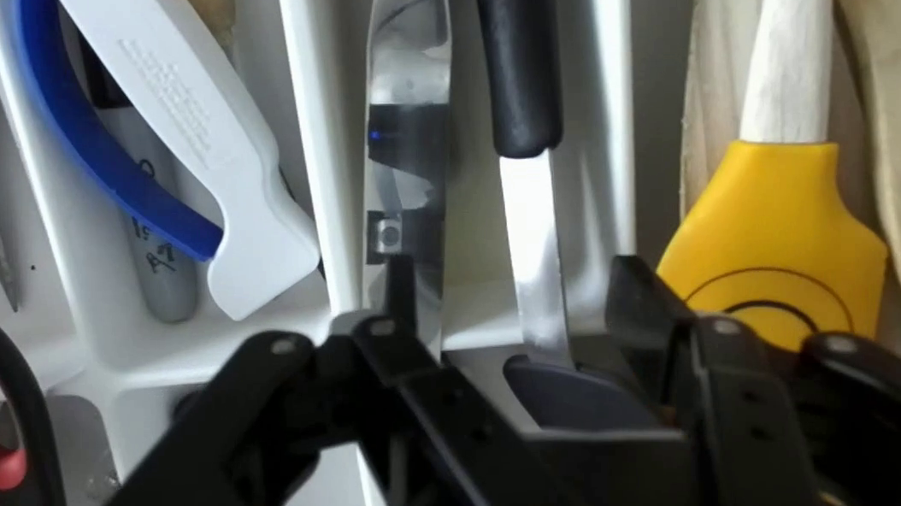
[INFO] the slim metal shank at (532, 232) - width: 1.5 centimetres
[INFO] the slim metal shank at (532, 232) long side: 6.1 centimetres
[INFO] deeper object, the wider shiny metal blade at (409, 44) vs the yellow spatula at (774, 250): the wider shiny metal blade
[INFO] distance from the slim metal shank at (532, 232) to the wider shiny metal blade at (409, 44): 7.3 centimetres
